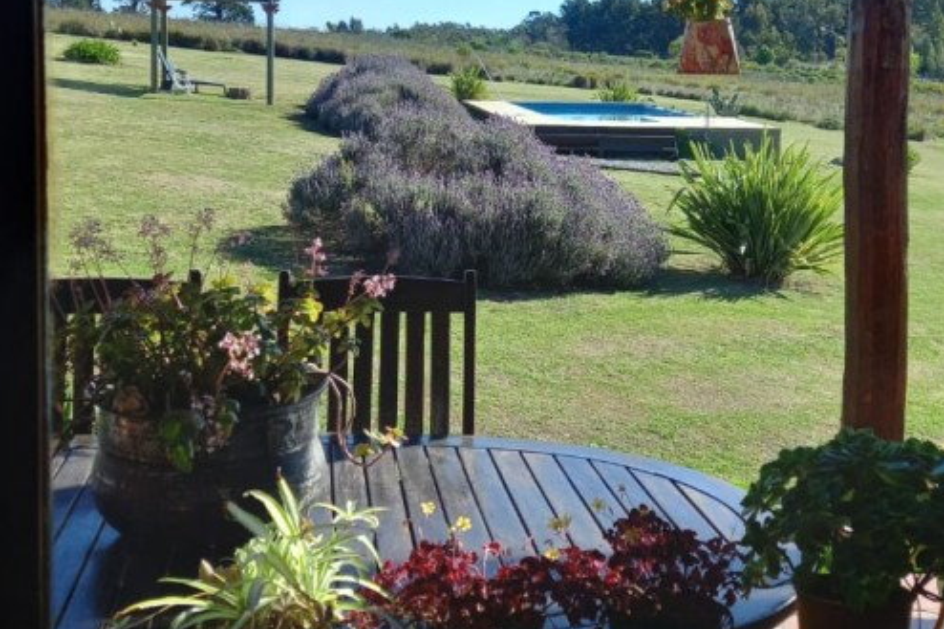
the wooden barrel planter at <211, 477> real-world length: 0.37 metres
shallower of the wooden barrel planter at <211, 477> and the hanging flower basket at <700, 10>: The wooden barrel planter
